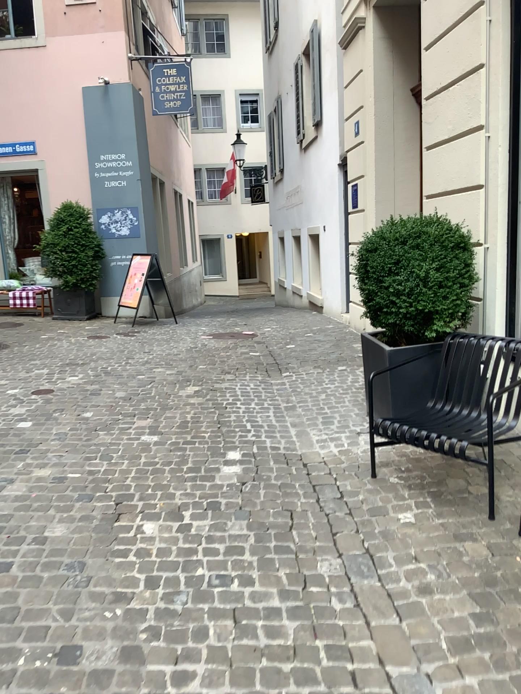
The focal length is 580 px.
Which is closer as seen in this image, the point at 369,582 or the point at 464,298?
the point at 369,582

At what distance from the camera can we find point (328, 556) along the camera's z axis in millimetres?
2545

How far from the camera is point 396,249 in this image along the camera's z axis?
3541 mm

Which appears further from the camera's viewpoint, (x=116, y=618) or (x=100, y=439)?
(x=100, y=439)

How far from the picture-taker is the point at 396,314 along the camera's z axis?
3635 mm

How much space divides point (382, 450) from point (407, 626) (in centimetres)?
158

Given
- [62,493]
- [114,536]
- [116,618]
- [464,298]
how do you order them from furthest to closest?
[464,298] > [62,493] > [114,536] > [116,618]

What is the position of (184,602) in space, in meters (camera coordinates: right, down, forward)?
(-0.29, 1.02, 2.23)

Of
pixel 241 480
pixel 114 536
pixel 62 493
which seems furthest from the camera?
pixel 241 480

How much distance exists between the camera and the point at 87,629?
6.77 ft

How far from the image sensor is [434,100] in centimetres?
436

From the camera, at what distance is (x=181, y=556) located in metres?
2.54

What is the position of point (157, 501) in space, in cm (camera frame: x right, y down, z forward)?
(-53, 85, 301)

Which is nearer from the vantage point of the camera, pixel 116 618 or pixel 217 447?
pixel 116 618

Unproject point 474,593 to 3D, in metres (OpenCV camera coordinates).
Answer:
(0.84, 0.99, 2.24)

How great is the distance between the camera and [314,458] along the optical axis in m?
3.57

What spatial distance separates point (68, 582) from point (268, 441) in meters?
1.74

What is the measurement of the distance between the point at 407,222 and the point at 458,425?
130 centimetres

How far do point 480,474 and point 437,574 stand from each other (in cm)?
100

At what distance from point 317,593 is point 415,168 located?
3.57 m

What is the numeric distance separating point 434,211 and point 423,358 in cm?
142

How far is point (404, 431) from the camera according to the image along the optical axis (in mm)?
3512

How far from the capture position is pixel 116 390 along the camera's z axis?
4.87 m
